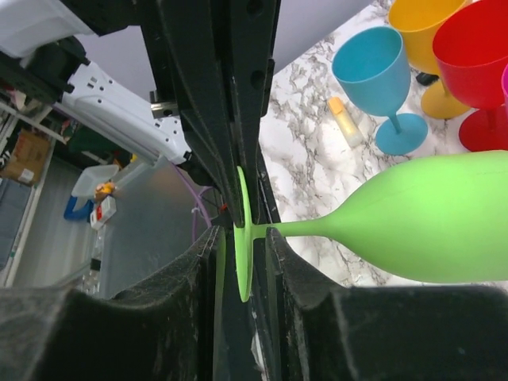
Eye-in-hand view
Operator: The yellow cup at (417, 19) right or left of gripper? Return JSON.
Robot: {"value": "right"}
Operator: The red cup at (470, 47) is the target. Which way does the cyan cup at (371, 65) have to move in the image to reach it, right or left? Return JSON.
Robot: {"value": "right"}
